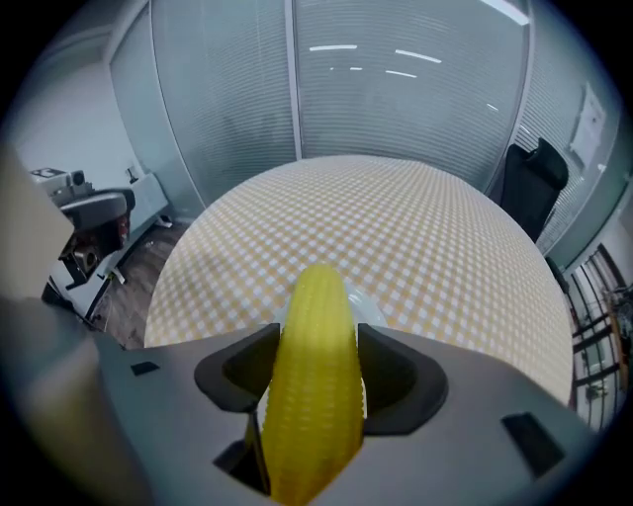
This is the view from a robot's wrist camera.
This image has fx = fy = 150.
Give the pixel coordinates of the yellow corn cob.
(315, 376)
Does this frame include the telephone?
no
